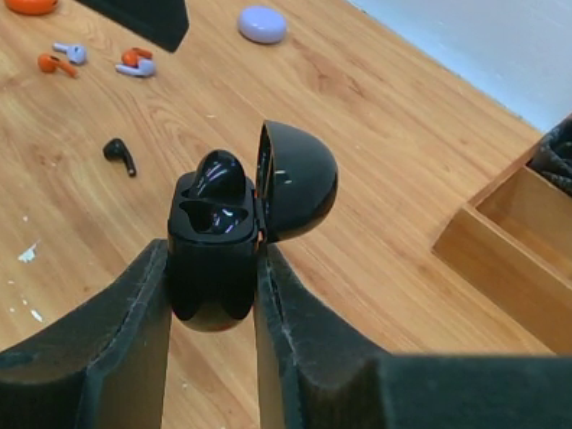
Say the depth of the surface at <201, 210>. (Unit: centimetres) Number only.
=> 13.3
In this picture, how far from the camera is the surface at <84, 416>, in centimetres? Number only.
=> 6.1
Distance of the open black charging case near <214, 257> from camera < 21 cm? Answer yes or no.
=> yes
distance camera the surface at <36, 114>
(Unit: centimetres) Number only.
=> 39.9
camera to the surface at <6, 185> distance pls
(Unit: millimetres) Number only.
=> 348
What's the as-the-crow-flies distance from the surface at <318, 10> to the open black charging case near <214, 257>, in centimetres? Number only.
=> 57.3
